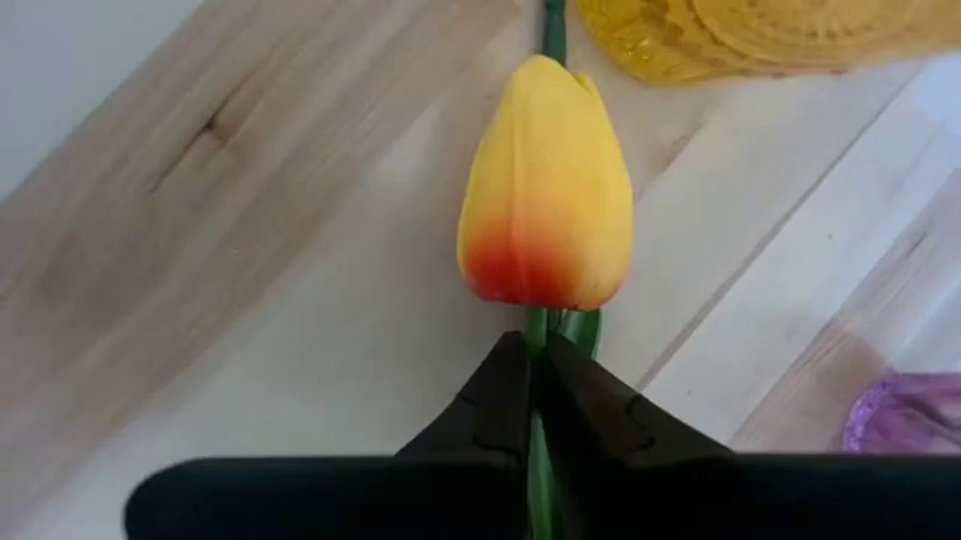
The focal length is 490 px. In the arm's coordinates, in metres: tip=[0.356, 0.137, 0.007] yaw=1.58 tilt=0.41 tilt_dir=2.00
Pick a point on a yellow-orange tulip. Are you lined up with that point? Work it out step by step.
Yellow-orange tulip: pixel (547, 189)
Where the gripper would land: (507, 338)
Error right in the image ≈ -0.005 m (measured in the arm's xy plane; from this camera angle, the point appears right of the landing spot)
Error up in the image ≈ 0.037 m
Image right, in the arm's axes = (cos(yaw), sin(yaw)) = (cos(1.58), sin(1.58)) = (-0.009, 1.000)
Image up, in the arm's axes = (-sin(yaw), cos(yaw)) = (-1.000, -0.009)
Move = error right × image right + error up × image up = -0.005 × (-0.009, 1.000) + 0.037 × (-1.000, -0.009) = (-0.037, -0.005) m
Target = tip + move = (0.356, 0.137) + (-0.037, -0.005) = (0.319, 0.132) m
Distance to move = √((-0.037)² + (-0.005)²) = 0.037 m
Lined up (within 0.02 m)? 0.037 ≥ 0.02, so no
